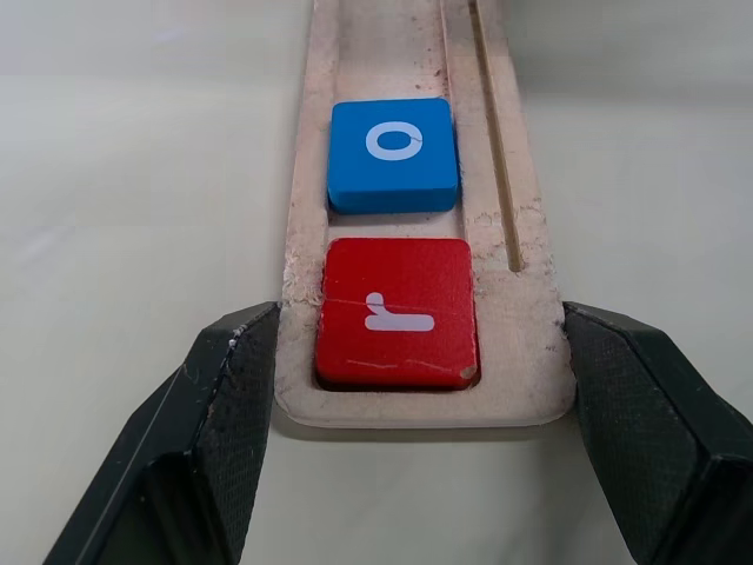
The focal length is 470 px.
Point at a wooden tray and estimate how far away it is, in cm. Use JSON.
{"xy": [385, 47], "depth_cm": 14.8}
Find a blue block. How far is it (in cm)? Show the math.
Position in the image: (393, 164)
Edges: (330, 158), (454, 154)
Size in pixels = sqrt((454 - 330)^2 + (158 - 154)^2) = 124 px
Actual size ≈ 3.1 cm
Depth = focal length * actual size / size in pixels = 470 * 3.1 / 124 = 11.8 cm
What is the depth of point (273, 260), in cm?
11.9
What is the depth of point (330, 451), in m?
0.09
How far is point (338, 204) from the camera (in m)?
0.11
